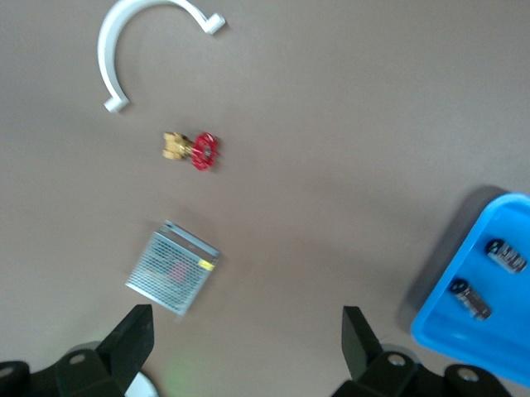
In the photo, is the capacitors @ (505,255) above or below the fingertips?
above

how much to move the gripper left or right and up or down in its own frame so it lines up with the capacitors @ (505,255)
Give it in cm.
33.9cm right, 3.7cm down

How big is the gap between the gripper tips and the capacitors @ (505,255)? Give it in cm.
roughly 43.8cm

